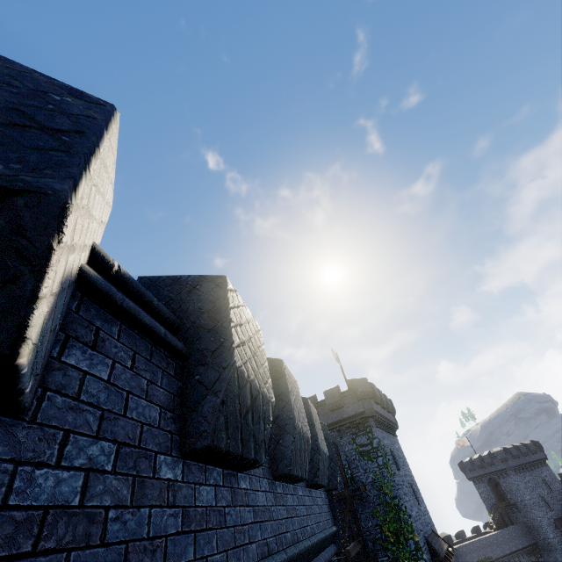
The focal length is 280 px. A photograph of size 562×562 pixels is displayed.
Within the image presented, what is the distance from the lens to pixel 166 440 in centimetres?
212

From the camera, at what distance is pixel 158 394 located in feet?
7.24

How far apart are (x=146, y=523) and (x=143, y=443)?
436 millimetres

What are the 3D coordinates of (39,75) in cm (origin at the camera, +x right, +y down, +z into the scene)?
(-146, -125, 170)

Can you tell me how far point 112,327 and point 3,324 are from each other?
1.06m

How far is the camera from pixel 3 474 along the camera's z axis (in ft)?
3.64

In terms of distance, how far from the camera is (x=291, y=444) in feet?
14.3

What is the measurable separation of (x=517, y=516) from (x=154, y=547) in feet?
247

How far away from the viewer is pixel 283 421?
457 cm

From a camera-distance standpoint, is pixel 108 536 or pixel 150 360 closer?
pixel 108 536

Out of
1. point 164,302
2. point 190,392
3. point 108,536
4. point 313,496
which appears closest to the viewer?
point 108,536

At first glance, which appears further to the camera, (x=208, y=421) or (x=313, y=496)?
(x=313, y=496)

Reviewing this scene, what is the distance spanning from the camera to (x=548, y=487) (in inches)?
1972

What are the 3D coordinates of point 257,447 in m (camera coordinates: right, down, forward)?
(-0.25, 1.80, 3.03)

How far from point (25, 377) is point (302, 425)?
15.4 ft

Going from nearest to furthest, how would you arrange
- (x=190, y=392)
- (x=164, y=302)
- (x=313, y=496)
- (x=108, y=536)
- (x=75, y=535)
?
(x=75, y=535), (x=108, y=536), (x=190, y=392), (x=164, y=302), (x=313, y=496)

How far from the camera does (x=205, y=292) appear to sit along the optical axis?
3.21 meters

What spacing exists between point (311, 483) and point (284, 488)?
73.5 inches

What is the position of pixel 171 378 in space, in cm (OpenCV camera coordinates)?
(-96, 86, 246)

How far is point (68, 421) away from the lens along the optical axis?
4.69 feet

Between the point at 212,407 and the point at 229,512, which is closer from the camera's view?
the point at 212,407

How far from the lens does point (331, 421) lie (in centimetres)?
2527

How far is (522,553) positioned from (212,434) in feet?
236
